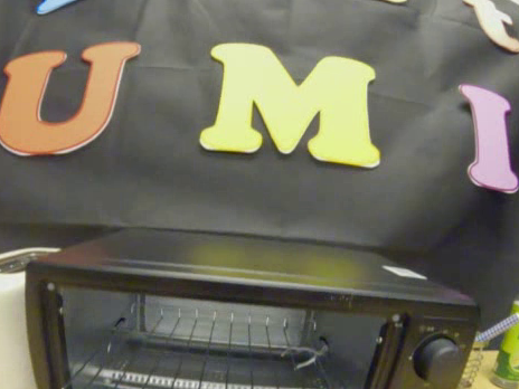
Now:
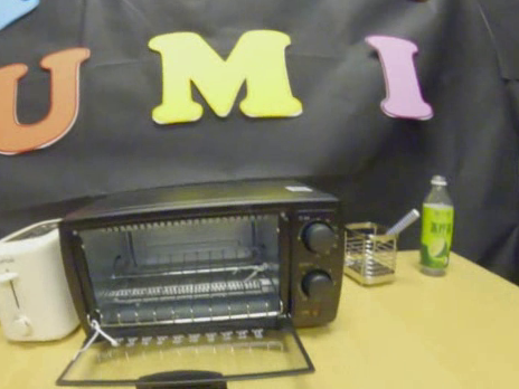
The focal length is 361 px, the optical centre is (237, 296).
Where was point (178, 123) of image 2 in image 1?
[229, 152]
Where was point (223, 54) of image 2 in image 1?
[296, 77]
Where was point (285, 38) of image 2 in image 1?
[370, 72]
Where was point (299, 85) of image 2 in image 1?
[378, 130]
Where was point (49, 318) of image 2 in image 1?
[6, 388]
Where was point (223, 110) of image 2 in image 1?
[286, 145]
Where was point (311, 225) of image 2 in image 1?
[433, 341]
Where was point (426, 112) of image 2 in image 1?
[513, 184]
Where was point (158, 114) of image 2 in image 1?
[207, 137]
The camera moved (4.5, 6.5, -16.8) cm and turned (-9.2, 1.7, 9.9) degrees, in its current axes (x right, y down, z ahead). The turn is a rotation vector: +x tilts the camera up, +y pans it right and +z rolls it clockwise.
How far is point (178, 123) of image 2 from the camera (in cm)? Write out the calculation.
Match in image 1: (229, 152)
Lens distortion: too large to triangulate
Estimated depth ≈ 71.0 cm
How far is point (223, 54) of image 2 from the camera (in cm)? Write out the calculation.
Match in image 1: (296, 77)
Lens distortion: too large to triangulate
Estimated depth ≈ 66.4 cm
